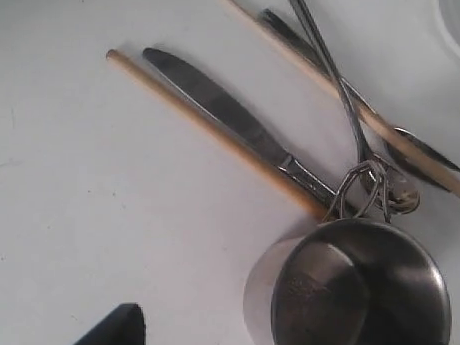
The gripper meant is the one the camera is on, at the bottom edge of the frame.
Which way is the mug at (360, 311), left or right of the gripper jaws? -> right
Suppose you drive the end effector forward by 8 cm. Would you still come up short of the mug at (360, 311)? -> yep
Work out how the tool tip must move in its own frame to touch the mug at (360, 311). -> right by 6.0 cm / down by 8.5 cm / forward by 14.6 cm
